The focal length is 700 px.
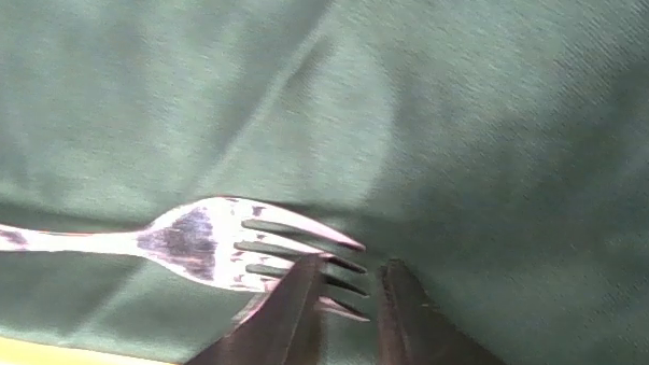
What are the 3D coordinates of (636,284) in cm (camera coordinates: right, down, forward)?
(6.0, 2.0, 13.0)

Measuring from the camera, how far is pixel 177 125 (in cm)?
16.5

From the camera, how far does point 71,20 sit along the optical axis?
17.0 cm

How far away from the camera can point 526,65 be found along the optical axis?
127mm

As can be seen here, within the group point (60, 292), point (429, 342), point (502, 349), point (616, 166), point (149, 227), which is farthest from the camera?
point (60, 292)

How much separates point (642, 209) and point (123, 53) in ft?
0.39

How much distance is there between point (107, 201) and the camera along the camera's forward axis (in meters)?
0.18

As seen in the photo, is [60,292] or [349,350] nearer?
[349,350]

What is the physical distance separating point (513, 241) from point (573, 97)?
31mm

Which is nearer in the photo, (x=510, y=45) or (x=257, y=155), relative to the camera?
(x=510, y=45)

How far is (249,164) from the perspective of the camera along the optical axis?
0.522 ft

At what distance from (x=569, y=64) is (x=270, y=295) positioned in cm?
6.8

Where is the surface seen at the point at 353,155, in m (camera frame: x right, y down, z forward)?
(0.006, -0.006, 0.147)

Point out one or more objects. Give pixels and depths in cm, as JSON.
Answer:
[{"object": "fork", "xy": [156, 239], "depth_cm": 17.5}]

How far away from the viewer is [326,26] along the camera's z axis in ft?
0.47

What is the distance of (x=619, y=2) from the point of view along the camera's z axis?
0.12 metres

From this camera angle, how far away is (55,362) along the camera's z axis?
8.23 inches

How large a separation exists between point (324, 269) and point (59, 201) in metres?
0.08
